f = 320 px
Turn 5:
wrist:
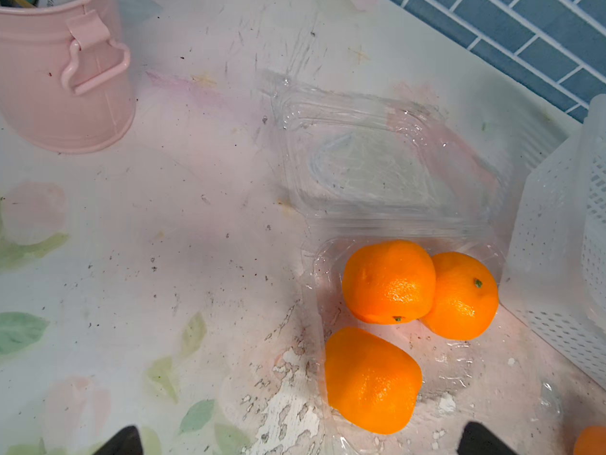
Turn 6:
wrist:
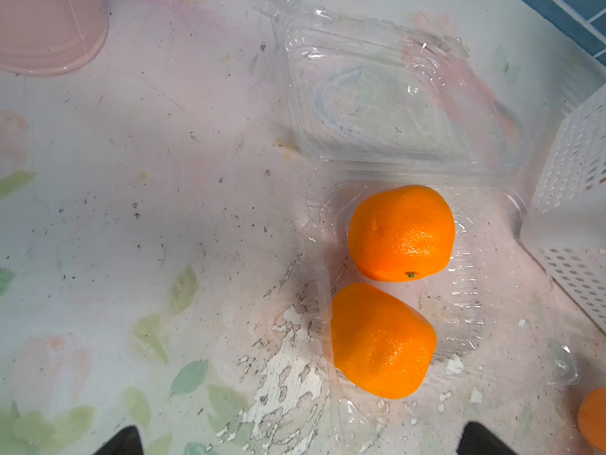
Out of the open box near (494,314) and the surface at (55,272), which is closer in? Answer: the surface at (55,272)
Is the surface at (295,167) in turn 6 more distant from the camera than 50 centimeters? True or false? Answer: false
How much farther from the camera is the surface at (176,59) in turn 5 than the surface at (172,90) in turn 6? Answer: 6.8 centimeters
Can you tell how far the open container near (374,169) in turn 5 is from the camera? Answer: 35.7 centimeters
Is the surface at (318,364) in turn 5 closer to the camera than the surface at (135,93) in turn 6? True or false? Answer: false
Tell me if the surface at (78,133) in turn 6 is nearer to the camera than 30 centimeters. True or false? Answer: true
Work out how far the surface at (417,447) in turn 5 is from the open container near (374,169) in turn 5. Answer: 25.2 centimeters
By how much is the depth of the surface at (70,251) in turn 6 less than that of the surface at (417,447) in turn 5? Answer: 7.8 centimeters
